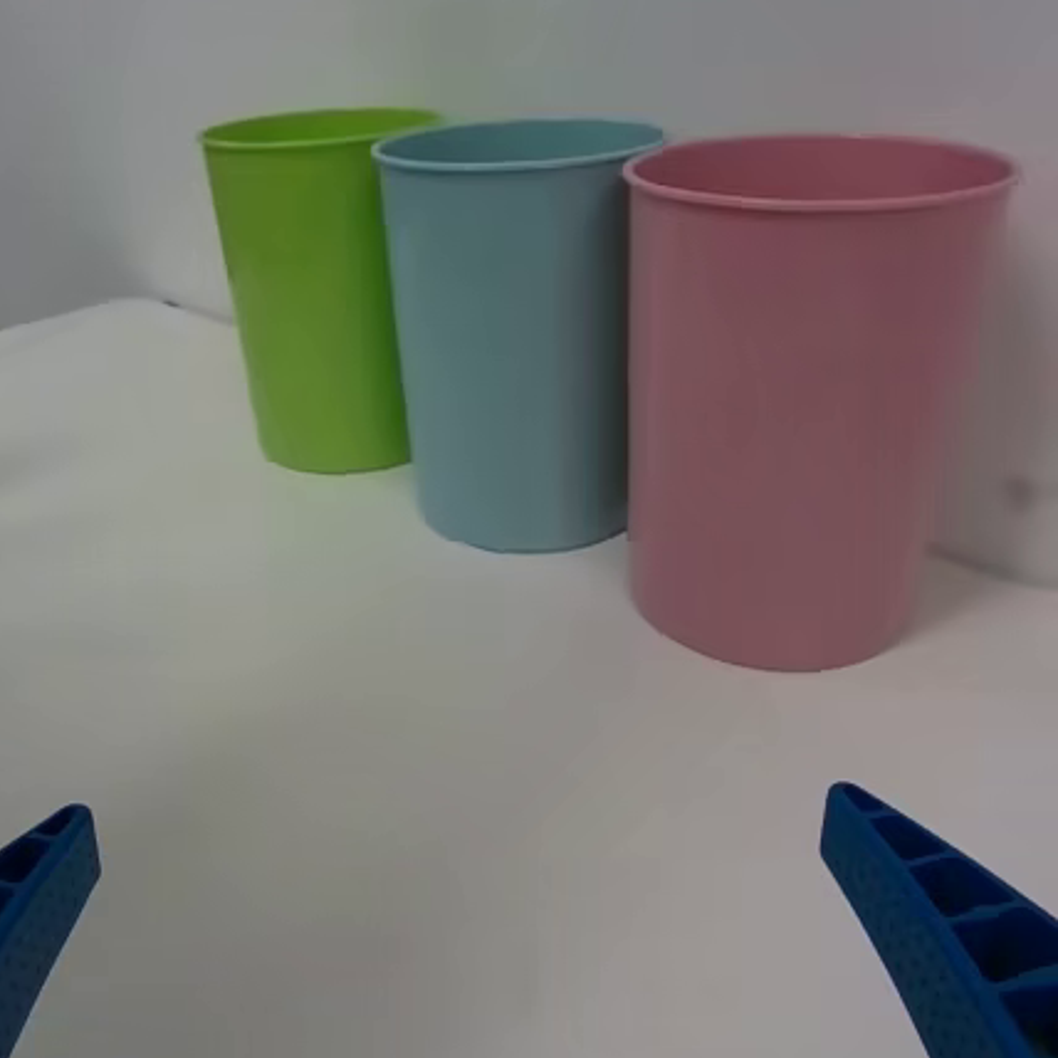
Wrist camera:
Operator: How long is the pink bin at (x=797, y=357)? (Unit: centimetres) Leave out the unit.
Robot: 26.3
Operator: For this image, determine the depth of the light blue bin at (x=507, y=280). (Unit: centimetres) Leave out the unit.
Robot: 49.5
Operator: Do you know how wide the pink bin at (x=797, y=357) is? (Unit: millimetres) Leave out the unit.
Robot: 140
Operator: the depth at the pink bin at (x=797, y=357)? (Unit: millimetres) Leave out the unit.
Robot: 396
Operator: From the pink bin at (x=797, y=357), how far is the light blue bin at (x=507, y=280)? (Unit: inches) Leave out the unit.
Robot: 6.3
